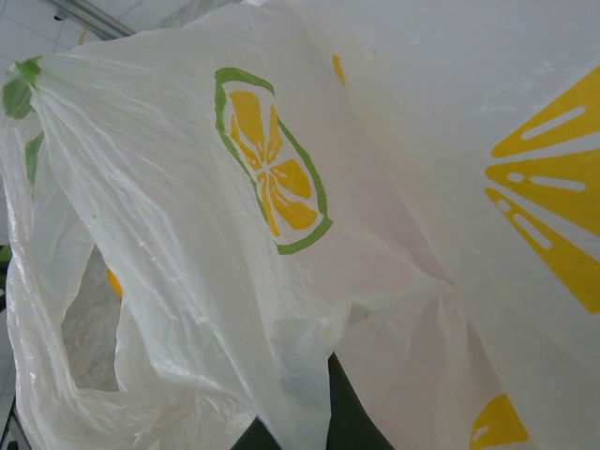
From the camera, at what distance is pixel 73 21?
2.344 feet

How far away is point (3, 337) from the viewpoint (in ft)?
2.181

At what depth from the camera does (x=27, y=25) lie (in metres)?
0.666

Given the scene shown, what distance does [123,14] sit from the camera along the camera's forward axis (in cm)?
71.7
